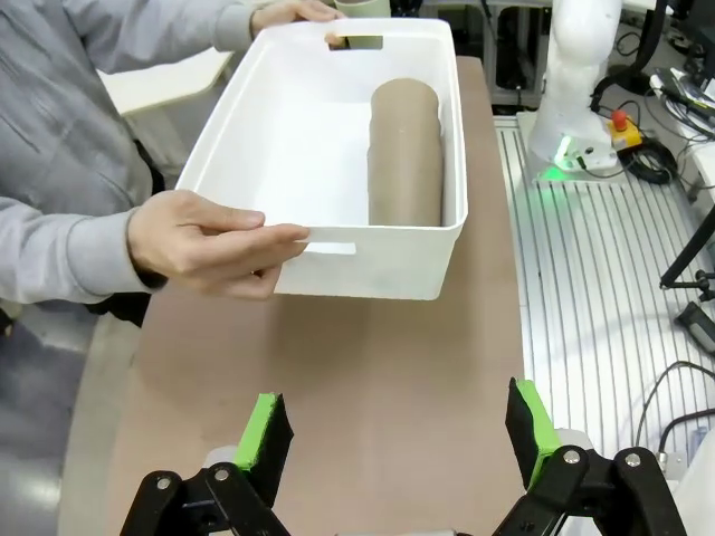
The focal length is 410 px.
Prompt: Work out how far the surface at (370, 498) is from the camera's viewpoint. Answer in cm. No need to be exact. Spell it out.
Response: Forty-five centimetres

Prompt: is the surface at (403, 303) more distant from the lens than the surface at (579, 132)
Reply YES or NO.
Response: NO

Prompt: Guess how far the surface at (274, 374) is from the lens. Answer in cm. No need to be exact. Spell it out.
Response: Fifty-five centimetres

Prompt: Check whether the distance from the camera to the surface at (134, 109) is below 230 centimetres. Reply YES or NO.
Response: YES

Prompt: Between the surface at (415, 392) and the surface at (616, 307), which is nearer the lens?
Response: The surface at (415, 392)

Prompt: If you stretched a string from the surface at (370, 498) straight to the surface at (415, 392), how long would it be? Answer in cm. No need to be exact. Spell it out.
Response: Fifteen centimetres

